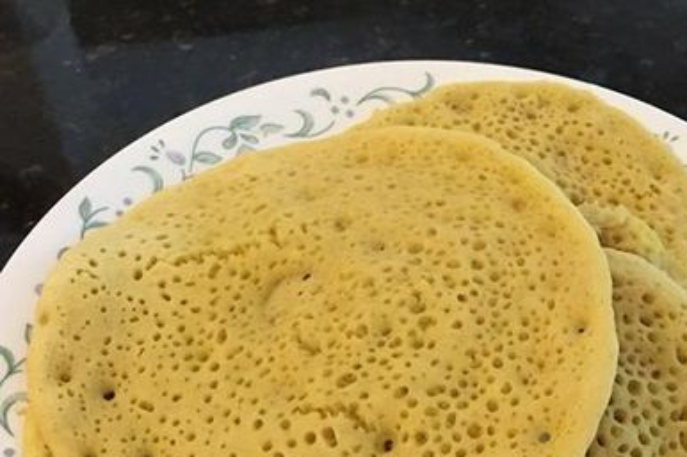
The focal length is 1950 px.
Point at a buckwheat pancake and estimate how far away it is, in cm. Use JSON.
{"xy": [328, 358], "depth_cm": 52.4}
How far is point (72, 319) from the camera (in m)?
0.544
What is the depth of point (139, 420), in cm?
52.8
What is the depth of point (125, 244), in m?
0.561
